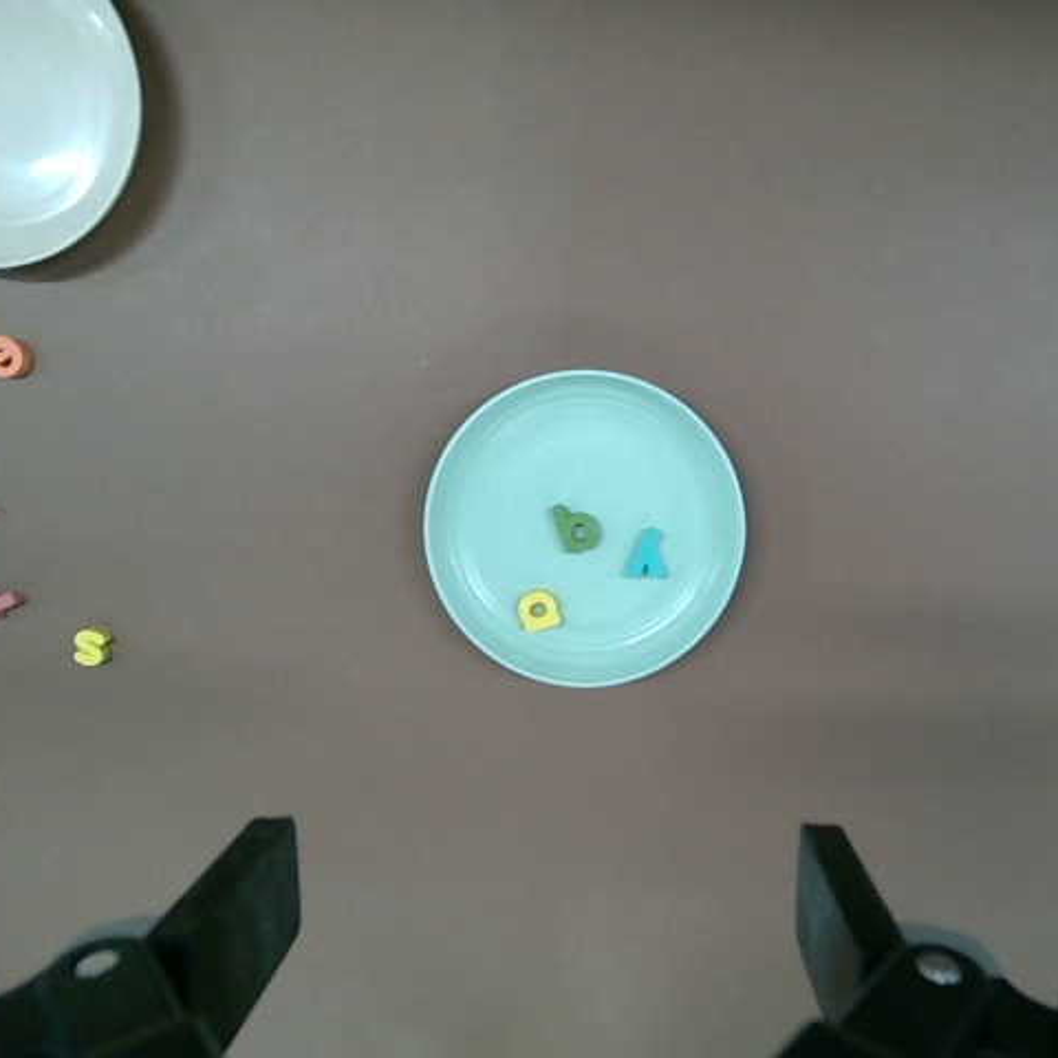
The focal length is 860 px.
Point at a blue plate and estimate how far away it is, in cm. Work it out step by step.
Location: (602, 446)
Opposite edges: (424, 529), (743, 529)
Size in the image = 743 - 424 = 319 px
Actual size: about 19.8 cm
Distance from the camera = focal length * actual size / size in the image = 860 * 19.8 / 319 = 53.4 cm
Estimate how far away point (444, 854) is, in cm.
59.1
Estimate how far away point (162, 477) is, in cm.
55.5
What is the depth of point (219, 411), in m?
0.547
